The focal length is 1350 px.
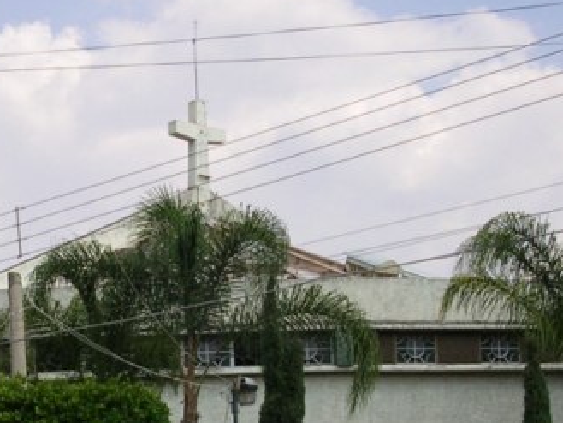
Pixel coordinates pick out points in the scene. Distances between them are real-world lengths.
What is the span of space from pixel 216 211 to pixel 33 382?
12.0m

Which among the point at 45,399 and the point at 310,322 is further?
the point at 310,322

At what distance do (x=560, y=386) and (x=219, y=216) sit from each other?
9.70 metres

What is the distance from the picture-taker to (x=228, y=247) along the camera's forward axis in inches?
894

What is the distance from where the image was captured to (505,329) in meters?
29.0

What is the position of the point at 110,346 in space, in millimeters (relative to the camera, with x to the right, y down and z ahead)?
(-2999, 2372, 23570)

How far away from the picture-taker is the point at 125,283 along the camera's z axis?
23007 millimetres

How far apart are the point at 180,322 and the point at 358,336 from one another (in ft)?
11.1

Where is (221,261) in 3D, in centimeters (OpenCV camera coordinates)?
(-100, 83, 2270)

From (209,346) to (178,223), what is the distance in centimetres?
556

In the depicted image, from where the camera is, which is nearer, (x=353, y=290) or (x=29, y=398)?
(x=29, y=398)

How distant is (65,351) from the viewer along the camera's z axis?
2482 cm

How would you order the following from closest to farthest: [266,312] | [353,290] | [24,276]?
[266,312], [353,290], [24,276]

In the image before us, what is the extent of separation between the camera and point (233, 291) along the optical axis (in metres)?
23.5

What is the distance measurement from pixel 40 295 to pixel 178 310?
10.2 feet

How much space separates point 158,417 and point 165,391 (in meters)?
9.73

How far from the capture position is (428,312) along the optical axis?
94.5 feet

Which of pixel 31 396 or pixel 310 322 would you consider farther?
pixel 310 322

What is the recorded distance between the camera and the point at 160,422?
16.9m

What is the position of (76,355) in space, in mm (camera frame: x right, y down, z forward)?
(-3758, 2633, 24545)

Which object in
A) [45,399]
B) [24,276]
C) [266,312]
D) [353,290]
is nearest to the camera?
[45,399]

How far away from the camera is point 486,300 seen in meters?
26.3

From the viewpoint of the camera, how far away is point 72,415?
53.5ft
